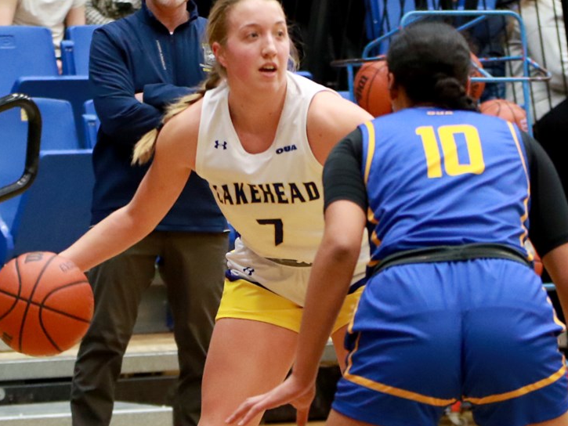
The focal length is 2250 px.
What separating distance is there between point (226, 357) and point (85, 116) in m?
4.99

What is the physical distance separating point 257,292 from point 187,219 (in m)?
1.83

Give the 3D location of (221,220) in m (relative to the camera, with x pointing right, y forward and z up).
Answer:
(-0.24, 8.45, -0.03)

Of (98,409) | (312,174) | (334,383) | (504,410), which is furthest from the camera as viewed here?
(334,383)

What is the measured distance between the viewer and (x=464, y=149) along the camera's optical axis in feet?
15.4

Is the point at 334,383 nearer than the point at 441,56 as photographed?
No

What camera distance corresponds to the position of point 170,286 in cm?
848

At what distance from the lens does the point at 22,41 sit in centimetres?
1237

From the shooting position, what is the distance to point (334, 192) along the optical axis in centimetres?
472

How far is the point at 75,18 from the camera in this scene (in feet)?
44.1

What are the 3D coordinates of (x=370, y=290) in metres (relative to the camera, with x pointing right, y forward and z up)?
(0.18, 4.63, -0.16)

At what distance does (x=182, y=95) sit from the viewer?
8.36m

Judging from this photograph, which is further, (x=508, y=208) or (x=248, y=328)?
(x=248, y=328)

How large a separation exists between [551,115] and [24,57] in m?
2.99

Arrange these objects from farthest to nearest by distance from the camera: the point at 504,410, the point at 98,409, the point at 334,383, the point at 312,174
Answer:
the point at 334,383 → the point at 98,409 → the point at 312,174 → the point at 504,410

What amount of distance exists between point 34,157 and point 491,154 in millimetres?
4194

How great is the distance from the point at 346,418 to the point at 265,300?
194 centimetres

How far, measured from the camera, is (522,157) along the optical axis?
15.7ft

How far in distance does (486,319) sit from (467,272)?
0.38 ft

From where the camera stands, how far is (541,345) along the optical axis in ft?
14.9

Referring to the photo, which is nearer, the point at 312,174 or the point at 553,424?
the point at 553,424

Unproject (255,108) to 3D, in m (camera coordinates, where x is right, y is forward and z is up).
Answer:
(-0.08, 6.43, 0.30)

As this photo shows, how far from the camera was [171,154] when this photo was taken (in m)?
6.58
